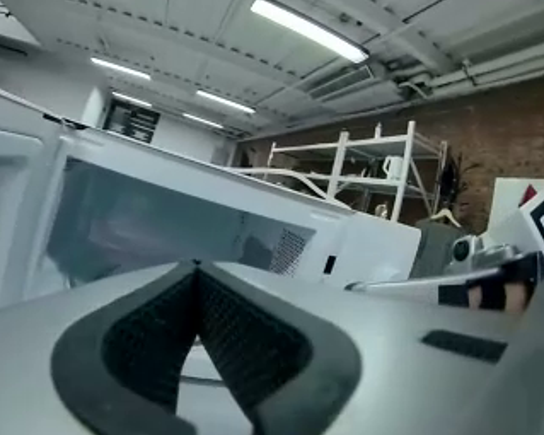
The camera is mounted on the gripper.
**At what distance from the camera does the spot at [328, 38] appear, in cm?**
196.7 cm

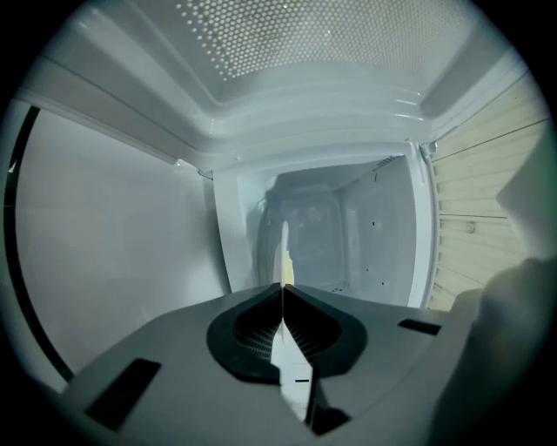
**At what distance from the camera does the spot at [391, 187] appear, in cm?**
13.7 cm

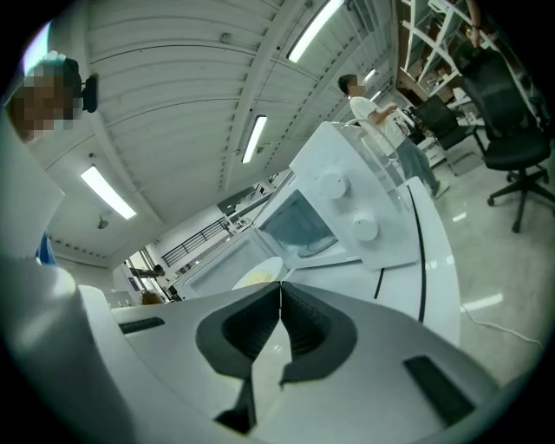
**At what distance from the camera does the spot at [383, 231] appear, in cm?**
15.0 cm

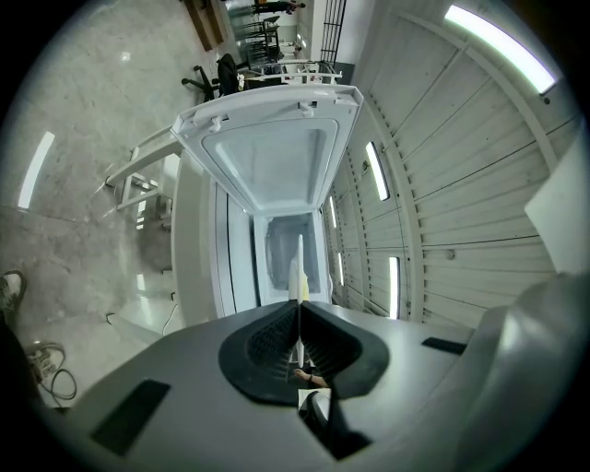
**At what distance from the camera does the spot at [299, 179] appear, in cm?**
28.8 cm

